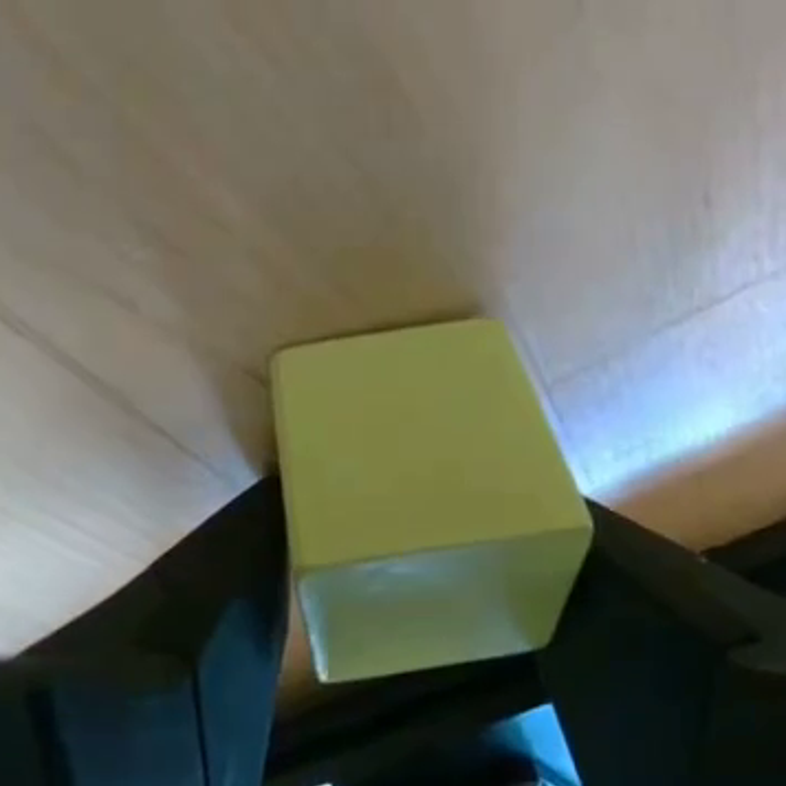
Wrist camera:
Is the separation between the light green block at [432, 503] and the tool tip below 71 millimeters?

yep

